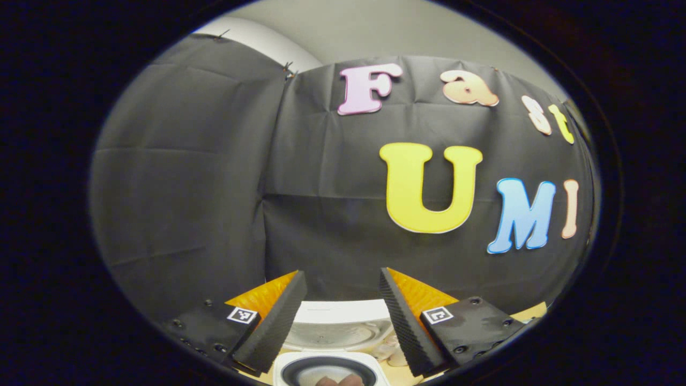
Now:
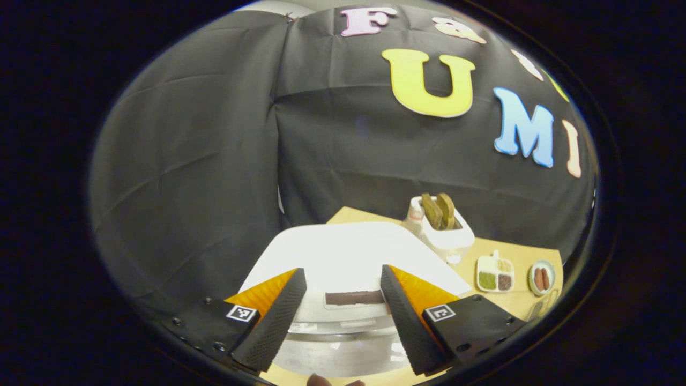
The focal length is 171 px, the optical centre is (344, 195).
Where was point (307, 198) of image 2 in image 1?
hidden
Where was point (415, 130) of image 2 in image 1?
[406, 248]
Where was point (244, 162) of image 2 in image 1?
[231, 261]
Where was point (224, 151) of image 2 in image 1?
[210, 249]
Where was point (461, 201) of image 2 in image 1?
hidden
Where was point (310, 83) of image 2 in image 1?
[300, 183]
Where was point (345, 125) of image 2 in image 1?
[334, 240]
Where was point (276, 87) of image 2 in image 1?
[265, 179]
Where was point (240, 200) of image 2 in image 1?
[228, 295]
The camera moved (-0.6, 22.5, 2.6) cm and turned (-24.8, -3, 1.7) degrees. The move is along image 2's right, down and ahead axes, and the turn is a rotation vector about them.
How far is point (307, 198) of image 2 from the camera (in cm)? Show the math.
Same point in image 1: hidden, so can't triangulate
Depth ≈ 85.6 cm
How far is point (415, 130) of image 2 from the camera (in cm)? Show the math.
Same point in image 1: (406, 248)
Lens distortion: too large to triangulate
Depth ≈ 53.2 cm
